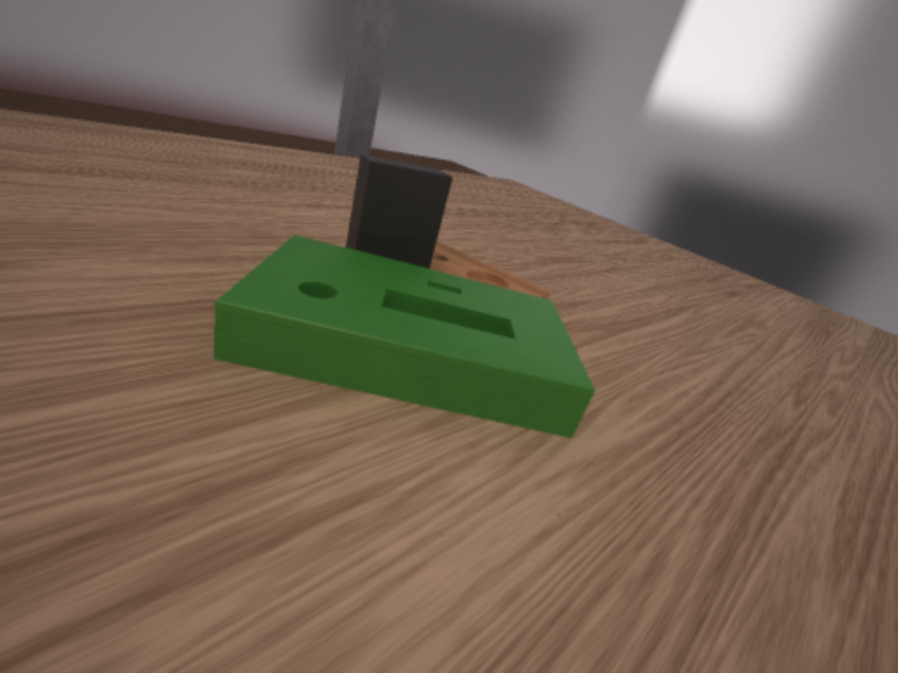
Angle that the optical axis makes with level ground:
27 deg
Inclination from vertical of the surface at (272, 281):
90 deg
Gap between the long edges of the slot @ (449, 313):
0.021 meters
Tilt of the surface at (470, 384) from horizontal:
90 deg
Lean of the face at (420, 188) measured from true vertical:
0 deg
